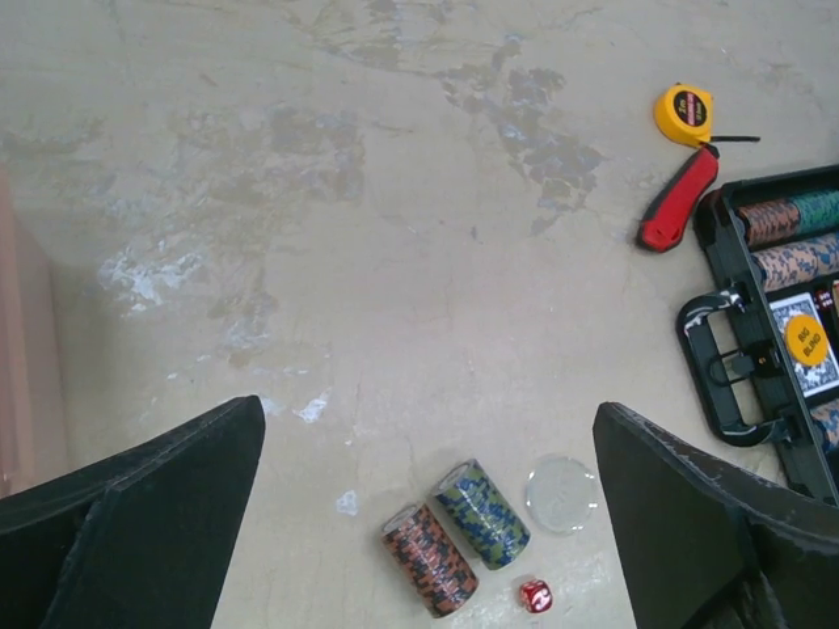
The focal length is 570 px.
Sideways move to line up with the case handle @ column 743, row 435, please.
10.1 in to the right
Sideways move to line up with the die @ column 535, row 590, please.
2.6 in to the right
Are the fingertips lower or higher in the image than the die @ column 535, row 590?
higher
